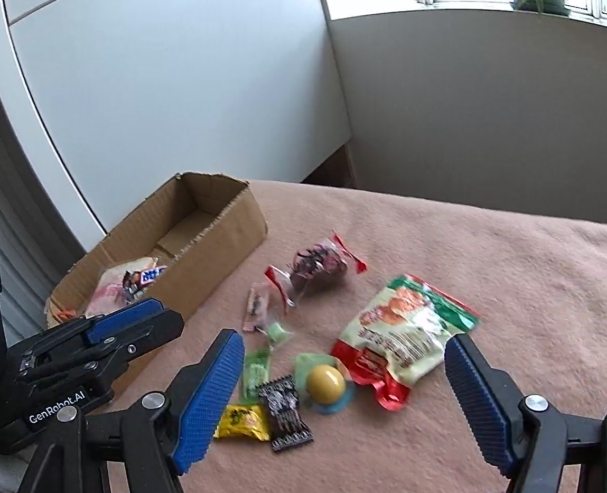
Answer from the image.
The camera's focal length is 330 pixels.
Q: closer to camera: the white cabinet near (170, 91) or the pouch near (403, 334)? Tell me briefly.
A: Should be the pouch.
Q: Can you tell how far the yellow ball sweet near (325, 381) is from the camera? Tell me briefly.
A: Roughly 199 millimetres from the viewpoint.
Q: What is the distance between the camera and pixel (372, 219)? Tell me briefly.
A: About 324 millimetres from the camera.
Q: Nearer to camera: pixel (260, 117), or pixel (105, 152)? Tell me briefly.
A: Looks like pixel (105, 152).
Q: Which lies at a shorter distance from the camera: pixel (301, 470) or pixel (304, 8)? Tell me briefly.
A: Pixel (301, 470).
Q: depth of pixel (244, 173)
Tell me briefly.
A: Somewhere near 582 millimetres.
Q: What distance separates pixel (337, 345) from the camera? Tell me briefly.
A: 230 millimetres, roughly.
